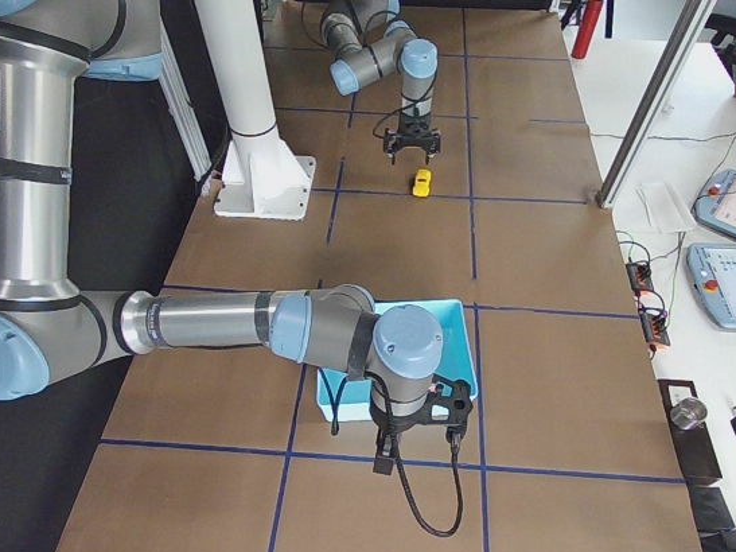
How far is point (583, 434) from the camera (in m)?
1.052
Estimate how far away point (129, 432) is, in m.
1.050
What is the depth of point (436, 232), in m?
1.388
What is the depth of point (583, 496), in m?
0.977
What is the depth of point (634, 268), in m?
1.385
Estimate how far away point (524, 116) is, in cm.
170.1
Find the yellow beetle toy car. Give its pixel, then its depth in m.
(421, 189), 1.459 m
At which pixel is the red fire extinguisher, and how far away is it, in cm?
(587, 24), 201.3 cm
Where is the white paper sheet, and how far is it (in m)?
(665, 213), 1.564 m
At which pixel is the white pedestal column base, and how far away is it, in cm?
(261, 175), 137.3 cm
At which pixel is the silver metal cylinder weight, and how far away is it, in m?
(689, 412), 1.091 m
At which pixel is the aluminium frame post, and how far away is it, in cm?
(692, 20), 101.6 cm
